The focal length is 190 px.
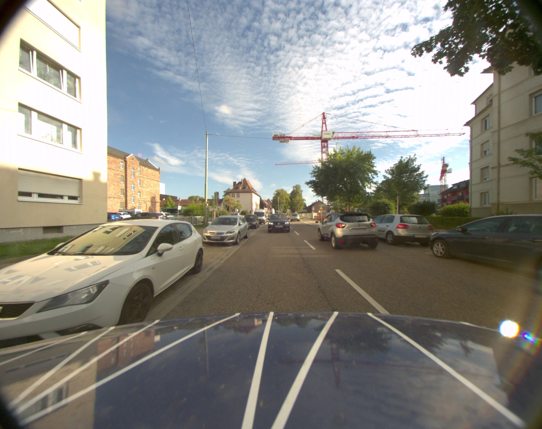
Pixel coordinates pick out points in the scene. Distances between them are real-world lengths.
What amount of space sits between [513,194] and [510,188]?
0.54 meters

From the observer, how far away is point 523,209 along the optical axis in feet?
46.5

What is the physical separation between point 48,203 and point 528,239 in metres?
17.0

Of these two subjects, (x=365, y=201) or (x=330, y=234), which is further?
(x=365, y=201)

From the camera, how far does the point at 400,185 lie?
51.0ft

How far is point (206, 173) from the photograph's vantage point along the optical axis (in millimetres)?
20493

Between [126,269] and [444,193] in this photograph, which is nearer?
[126,269]

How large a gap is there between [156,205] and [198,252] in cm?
7379

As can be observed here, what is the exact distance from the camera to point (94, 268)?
106 inches

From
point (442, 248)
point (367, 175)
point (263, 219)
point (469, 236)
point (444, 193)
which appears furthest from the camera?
point (444, 193)

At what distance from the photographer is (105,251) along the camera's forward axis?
3.87 metres

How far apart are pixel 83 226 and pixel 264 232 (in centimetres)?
1203

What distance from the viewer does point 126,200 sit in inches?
2172

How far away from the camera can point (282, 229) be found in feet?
61.0

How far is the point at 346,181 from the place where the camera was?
25.8m

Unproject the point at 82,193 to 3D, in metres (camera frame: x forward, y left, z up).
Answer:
(10.50, 10.45, 1.27)

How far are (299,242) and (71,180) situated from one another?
12525 mm

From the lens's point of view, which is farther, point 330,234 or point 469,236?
point 330,234

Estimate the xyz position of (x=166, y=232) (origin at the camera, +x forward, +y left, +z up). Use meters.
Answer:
(3.90, 2.17, -0.32)

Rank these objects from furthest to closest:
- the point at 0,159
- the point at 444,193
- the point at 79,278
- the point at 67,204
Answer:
the point at 444,193 → the point at 67,204 → the point at 0,159 → the point at 79,278

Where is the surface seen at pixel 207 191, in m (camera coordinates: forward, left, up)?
(20.50, 6.95, 2.64)

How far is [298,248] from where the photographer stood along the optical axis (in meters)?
8.77

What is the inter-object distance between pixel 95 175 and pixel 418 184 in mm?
21962
